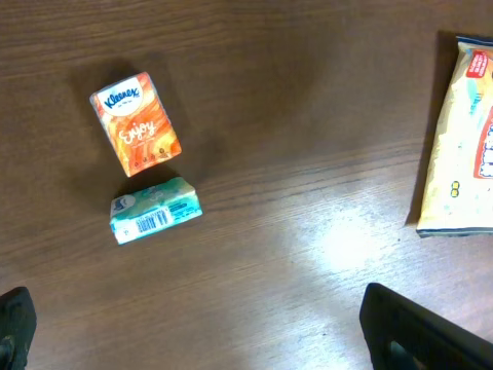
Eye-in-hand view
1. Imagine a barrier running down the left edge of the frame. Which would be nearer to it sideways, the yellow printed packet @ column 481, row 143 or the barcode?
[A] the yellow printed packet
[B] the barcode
[B] the barcode
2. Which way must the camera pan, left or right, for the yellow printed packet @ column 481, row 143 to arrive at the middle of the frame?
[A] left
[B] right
[B] right
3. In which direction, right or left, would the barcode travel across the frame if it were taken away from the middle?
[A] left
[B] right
[A] left
